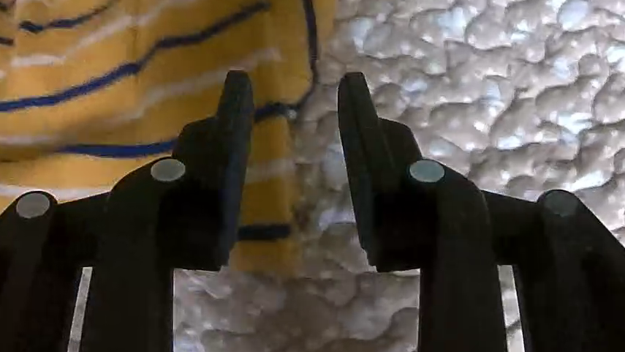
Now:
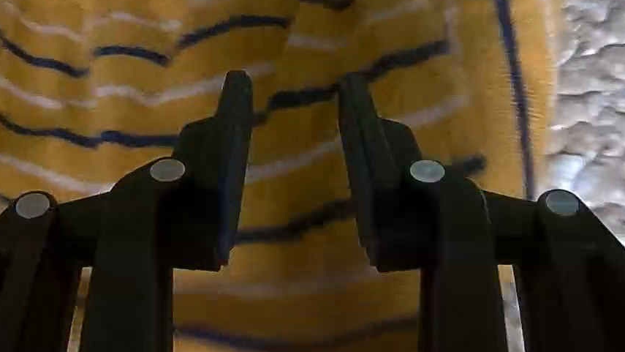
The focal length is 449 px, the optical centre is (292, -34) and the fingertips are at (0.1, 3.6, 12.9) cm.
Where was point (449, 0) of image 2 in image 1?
out of view
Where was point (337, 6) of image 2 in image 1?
out of view
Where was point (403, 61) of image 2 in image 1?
out of view
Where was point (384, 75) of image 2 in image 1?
out of view
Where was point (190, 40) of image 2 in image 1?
out of view
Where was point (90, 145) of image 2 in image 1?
[10, 43]
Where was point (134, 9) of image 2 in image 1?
out of view
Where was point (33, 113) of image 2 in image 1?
out of view
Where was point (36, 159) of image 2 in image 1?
out of view
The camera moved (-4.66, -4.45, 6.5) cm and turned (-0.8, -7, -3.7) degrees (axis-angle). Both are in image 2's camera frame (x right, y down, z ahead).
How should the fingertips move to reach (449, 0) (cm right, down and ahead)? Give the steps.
Same point in image 1: out of view, so can't triangulate
Estimated depth ≈ 16.2 cm
Right of the camera ≈ 6.0 cm
Down from the camera ≈ 1.3 cm
From the fingertips = (right, down, depth) - fingertips = (6.0, 1.3, 16.2) - (0.1, 3.6, 12.9) = (5.9, -2.3, 3.3) cm
Is that point where the fingertips would close? no
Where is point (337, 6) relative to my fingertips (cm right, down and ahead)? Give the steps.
Same point in image 1: out of view, so can't triangulate
Estimated depth ≈ 17.1 cm
Right of the camera = (x - centre x) × depth / focal length = (337 - 292) × 17.1 / 449 = 1.7 cm
Down from the camera = (y - centre y) × depth / focal length = (6 - (-34)) × 17.1 / 449 = 1.5 cm
From the fingertips = (right, down, depth) - fingertips = (1.7, 1.5, 17.1) - (0.1, 3.6, 12.9) = (1.6, -2.1, 4.2) cm
Is that point where the fingertips would close? no
